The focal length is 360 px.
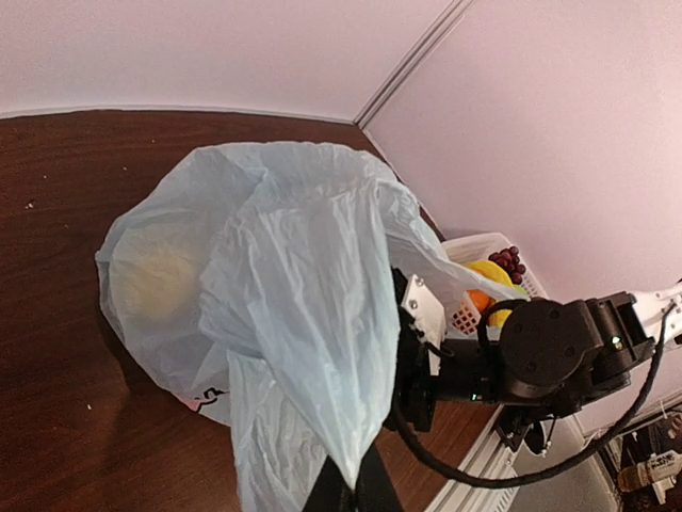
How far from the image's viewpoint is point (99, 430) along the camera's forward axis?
0.236 metres

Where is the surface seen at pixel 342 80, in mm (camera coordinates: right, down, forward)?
(-17, -421, 738)

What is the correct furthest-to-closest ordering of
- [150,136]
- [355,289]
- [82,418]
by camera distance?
[150,136]
[82,418]
[355,289]

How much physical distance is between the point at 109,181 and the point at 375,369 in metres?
0.445

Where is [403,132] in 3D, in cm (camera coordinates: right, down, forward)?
(13.7, -34.3, 86.9)

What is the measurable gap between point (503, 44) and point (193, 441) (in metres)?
0.900

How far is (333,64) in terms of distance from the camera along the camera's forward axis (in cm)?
67.7

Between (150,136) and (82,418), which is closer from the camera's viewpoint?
(82,418)

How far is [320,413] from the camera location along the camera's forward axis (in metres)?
0.076

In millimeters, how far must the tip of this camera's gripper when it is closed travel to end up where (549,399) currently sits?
222

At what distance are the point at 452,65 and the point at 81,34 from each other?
2.480 feet

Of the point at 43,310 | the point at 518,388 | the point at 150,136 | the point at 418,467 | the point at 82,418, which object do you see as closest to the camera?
the point at 518,388

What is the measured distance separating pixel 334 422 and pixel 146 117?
1.877 feet

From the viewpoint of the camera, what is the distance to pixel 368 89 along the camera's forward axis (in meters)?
0.821

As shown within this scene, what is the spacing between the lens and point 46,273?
27.3 cm

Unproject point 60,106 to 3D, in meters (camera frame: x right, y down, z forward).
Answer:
(-0.431, -0.239, 0.376)

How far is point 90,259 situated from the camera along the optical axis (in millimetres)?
312

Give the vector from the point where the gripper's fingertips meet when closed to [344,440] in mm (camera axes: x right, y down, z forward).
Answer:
(-2, -14, -18)

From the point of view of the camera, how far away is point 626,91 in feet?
1.688

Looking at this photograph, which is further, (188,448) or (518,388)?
(188,448)

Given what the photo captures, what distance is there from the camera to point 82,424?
0.229 m

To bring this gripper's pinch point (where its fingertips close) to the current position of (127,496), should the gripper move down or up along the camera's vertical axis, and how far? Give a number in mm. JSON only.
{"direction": "down", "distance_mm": 139}

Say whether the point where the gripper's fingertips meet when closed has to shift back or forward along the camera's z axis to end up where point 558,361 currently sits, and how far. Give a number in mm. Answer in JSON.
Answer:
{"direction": "forward", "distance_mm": 100}

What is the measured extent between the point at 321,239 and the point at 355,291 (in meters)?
0.018

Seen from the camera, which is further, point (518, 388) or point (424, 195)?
point (424, 195)

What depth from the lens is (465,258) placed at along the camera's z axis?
652 mm

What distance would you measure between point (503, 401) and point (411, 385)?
77 millimetres
